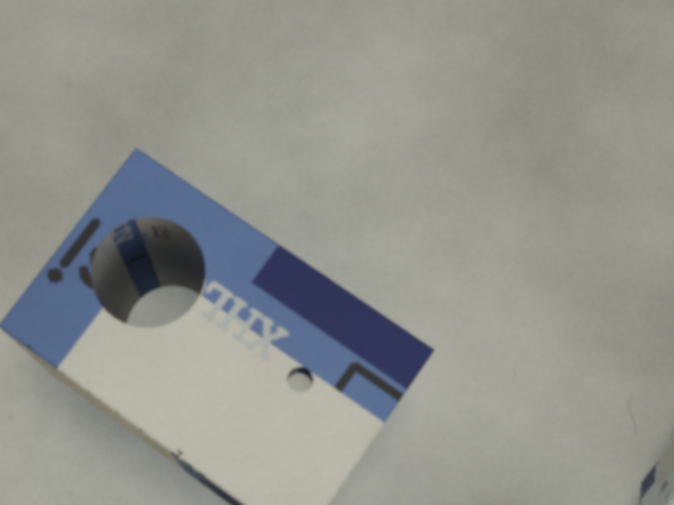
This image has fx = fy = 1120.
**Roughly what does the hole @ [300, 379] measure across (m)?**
0.006 m.

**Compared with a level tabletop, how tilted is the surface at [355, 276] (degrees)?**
0°.

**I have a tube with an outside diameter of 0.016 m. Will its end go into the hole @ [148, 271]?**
Yes.

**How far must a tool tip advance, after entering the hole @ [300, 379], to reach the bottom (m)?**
0.008 m.

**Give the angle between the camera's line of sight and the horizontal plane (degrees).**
74°.

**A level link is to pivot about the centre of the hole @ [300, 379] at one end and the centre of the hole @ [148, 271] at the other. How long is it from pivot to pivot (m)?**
0.040 m.

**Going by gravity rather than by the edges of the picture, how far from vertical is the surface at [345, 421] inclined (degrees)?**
90°.

